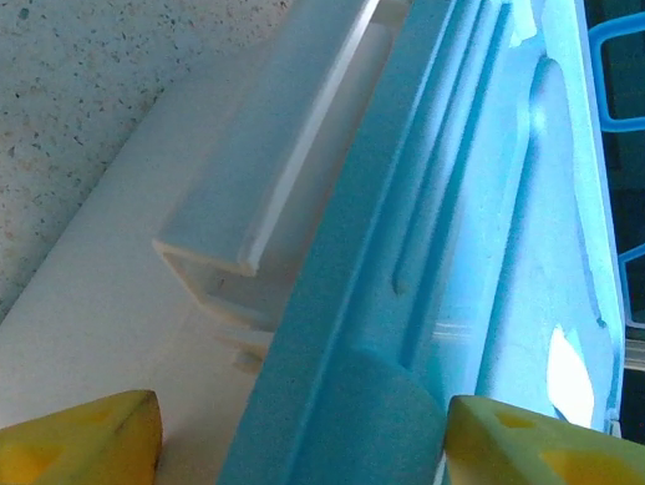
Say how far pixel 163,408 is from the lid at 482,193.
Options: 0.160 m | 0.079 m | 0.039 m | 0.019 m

0.079 m

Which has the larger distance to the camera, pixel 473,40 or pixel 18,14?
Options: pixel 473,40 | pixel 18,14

pixel 18,14

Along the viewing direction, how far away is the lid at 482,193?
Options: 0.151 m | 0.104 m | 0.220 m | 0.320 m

0.104 m

